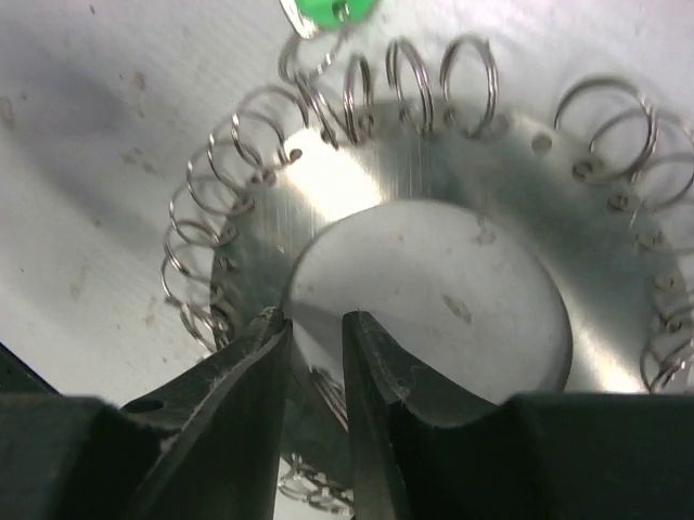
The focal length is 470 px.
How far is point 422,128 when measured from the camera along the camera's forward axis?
0.416 feet

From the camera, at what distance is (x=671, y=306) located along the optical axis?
0.124 m

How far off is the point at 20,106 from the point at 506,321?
7.16 inches

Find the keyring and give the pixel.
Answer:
(540, 217)

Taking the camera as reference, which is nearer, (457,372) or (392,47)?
(392,47)

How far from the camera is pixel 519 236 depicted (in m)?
0.129

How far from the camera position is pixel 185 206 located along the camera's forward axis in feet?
0.514

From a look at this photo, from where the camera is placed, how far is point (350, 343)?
11.1 centimetres

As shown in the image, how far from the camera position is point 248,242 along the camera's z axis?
0.154 meters

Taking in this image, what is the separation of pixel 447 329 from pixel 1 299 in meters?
0.195

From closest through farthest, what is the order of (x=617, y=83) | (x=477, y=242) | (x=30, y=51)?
(x=617, y=83), (x=477, y=242), (x=30, y=51)

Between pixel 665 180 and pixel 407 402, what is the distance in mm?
88

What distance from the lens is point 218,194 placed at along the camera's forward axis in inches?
5.96

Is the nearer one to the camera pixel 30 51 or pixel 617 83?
pixel 617 83

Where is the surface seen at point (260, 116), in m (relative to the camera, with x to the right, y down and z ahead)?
(-0.026, -0.043, 0.139)

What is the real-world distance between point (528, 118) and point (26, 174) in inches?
6.96

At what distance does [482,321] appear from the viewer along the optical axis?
0.460 ft

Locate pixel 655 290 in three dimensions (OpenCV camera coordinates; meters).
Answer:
(0.079, 0.008, 0.124)
